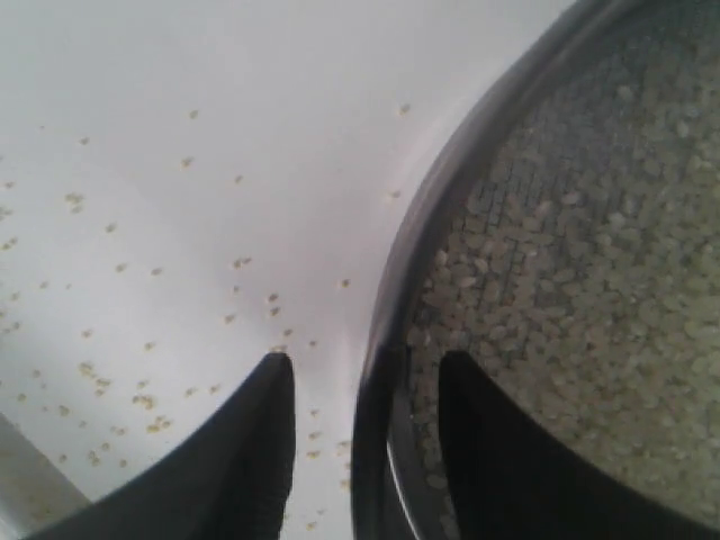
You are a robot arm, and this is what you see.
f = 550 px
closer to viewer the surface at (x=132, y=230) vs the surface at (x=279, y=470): The surface at (x=279, y=470).
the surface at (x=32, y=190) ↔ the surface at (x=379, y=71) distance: 8.4 centimetres.
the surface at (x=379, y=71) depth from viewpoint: 12.6 centimetres.
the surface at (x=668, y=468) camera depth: 13.6 centimetres.
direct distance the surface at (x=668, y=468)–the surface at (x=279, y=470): 9.7 centimetres.
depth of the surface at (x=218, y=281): 13.3 centimetres.
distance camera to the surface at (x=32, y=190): 12.8 centimetres.
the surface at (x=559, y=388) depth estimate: 13.4 centimetres.
